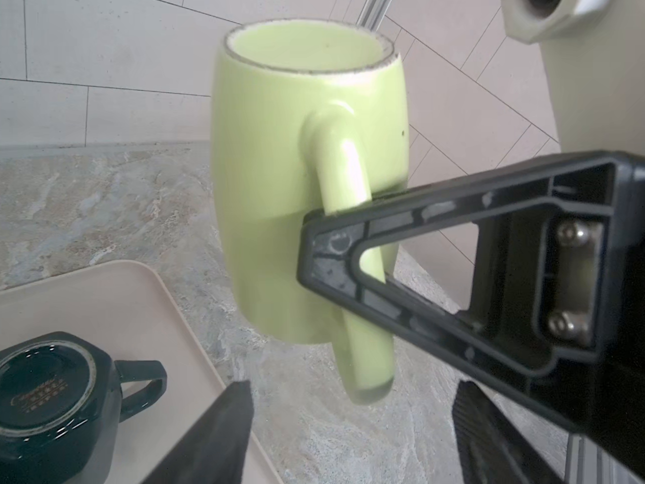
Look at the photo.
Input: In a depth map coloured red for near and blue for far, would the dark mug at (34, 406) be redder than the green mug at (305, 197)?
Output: no
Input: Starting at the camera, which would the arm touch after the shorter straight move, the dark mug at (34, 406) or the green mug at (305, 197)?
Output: the green mug
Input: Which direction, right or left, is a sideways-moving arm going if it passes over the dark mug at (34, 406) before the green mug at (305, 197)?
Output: right
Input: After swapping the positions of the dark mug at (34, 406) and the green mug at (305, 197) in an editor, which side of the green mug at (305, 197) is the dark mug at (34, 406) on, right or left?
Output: right
